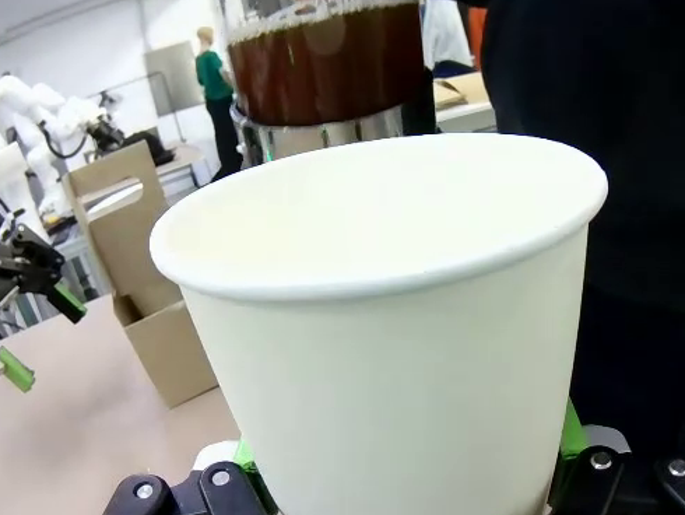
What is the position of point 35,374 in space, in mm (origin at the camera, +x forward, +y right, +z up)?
(563, -397, -148)

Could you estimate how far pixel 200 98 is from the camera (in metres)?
5.832

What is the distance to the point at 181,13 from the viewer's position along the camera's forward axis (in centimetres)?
554.3

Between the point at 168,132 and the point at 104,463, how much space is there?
5.940 m

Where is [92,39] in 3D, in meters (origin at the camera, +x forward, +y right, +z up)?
(5.223, -3.020, 2.579)

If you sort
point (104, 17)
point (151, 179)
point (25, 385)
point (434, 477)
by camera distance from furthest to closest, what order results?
1. point (104, 17)
2. point (151, 179)
3. point (25, 385)
4. point (434, 477)

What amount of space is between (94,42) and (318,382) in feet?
21.318

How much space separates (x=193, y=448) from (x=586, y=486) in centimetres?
35.3

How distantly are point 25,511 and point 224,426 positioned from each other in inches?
7.88

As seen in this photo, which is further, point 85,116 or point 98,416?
point 85,116

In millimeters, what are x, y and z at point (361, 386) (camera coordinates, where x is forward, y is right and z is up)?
(71, 3, -18)

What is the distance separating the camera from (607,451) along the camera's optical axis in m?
0.097

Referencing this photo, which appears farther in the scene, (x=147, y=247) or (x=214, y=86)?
(x=214, y=86)

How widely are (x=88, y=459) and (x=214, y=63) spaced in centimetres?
442.0

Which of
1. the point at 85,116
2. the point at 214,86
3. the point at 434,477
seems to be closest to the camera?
the point at 434,477

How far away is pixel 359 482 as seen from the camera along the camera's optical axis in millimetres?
81

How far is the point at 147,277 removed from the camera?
1.613ft

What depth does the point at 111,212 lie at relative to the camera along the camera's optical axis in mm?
447

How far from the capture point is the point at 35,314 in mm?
2324

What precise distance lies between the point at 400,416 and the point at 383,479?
0.60 inches

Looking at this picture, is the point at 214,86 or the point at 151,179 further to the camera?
the point at 214,86

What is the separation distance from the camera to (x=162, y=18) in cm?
548.4

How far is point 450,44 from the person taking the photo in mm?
3233
